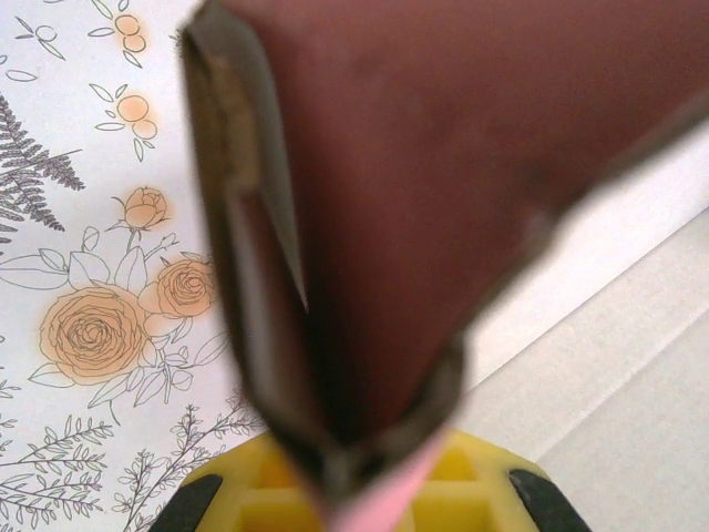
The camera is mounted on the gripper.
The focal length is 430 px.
Depth estimate for the spot at (279, 110), please. 13.3 cm
What distance separates the spot at (33, 170) from the camera? 17.5 cm
Report the point-to-point distance between the spot at (443, 469) and the spot at (381, 105). 9.8 cm
